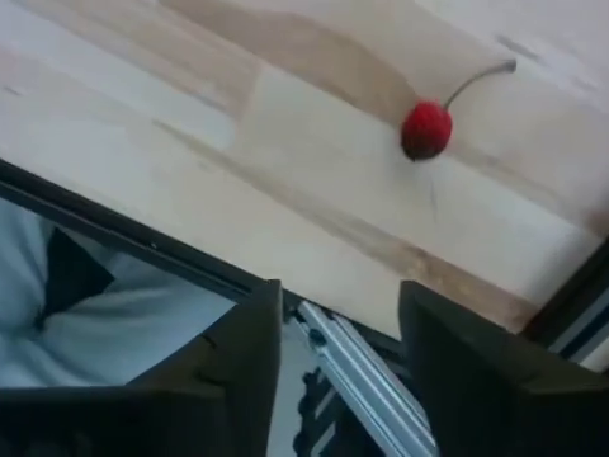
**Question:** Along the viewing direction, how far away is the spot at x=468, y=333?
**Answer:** Somewhere near 3.1 inches.

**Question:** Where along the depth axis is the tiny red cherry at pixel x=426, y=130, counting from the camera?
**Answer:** Around 6.7 inches.

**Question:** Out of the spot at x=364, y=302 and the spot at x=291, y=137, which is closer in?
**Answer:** It looks like the spot at x=291, y=137 is nearer.

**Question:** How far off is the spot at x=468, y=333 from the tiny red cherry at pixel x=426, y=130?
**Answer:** Best guess: 4.4 inches.

